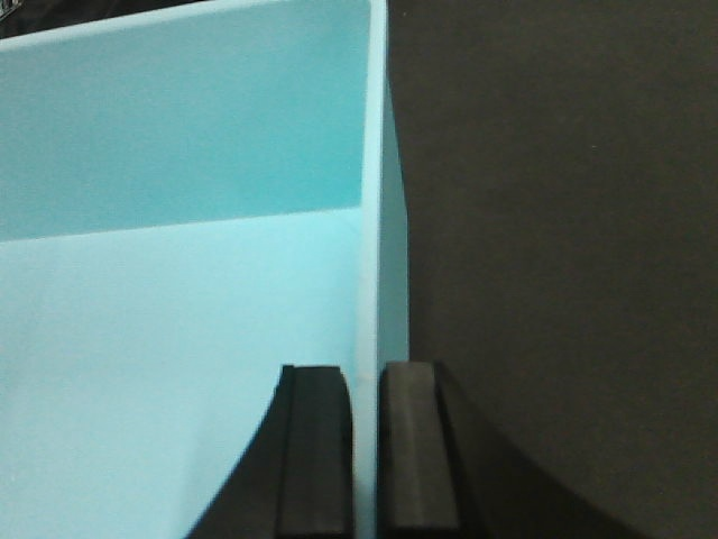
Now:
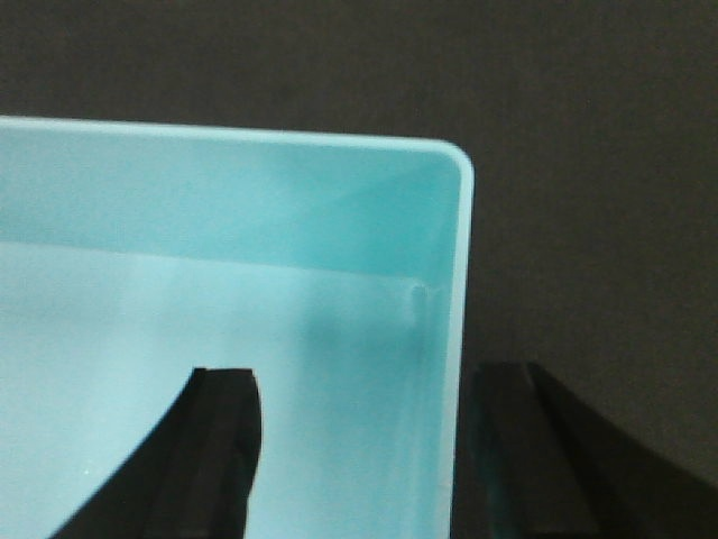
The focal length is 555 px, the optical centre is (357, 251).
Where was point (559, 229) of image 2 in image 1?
[555, 341]
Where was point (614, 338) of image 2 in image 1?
[589, 413]
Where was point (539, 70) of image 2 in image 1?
[543, 235]
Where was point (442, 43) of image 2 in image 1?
[479, 215]
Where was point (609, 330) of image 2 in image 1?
[586, 408]
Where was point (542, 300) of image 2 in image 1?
[543, 387]
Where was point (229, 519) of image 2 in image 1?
on the gripper
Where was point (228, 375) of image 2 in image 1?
on the gripper
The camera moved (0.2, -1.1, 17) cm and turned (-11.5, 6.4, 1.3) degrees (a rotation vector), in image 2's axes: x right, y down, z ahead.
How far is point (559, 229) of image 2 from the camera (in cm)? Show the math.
Match in image 1: (555, 341)
Lens distortion: small
Without the rotation = (555, 341) rotated by (11.5, -6.4, -1.3) degrees = (486, 224)
Disparity in x = 486 - 559 = -73 px
Pixels from centre = 486 - 357 = 129 px
Depth = (focal length · move right - pixels from centre · move ahead) / disparity = (555 · 0.2 - 129 · 17) / (-73) = (111 - 2193) / (-73) = -2082 / (-73) = 28.5 cm
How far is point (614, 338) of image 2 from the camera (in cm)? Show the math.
Match in image 1: (589, 413)
Lens distortion: small
Without the rotation = (589, 413) rotated by (11.5, -6.4, -1.3) degrees = (514, 289)
Disparity in x = 514 - 614 = -100 px
Pixels from centre = 514 - 357 = 157 px
Depth = (focal length · move right - pixels from centre · move ahead) / disparity = (555 · 0.2 - 157 · 17) / (-100) = (111 - 2669) / (-100) = -2558 / (-100) = 25.6 cm
